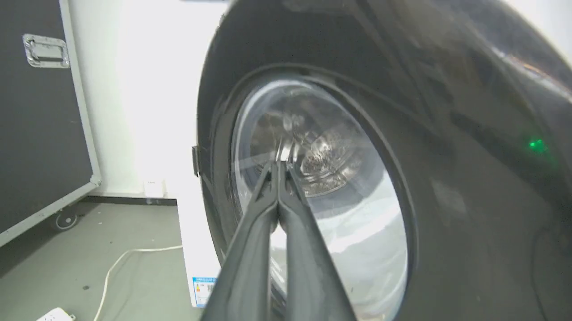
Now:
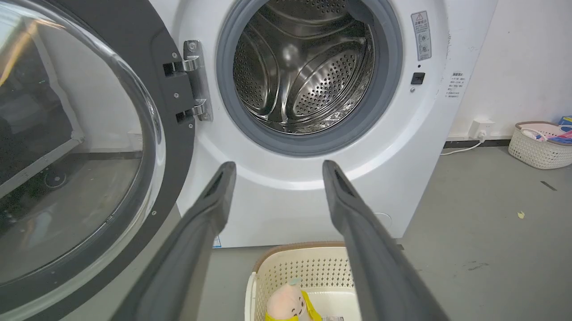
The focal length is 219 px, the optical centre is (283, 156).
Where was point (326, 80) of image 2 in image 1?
[330, 144]
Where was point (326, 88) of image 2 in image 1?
[330, 151]
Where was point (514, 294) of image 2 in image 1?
out of view
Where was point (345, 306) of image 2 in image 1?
out of view
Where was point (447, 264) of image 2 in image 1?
out of view
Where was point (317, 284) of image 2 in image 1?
out of view
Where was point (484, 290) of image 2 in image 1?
out of view
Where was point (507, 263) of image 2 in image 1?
out of view
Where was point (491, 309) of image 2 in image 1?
out of view
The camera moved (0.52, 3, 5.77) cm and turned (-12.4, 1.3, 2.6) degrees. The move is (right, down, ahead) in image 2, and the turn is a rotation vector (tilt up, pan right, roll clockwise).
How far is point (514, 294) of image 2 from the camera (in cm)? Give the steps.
Match in image 1: out of view, so can't triangulate
Depth ≈ 50.6 cm
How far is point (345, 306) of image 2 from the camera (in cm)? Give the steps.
Match in image 1: out of view, so can't triangulate
Depth ≈ 50.0 cm
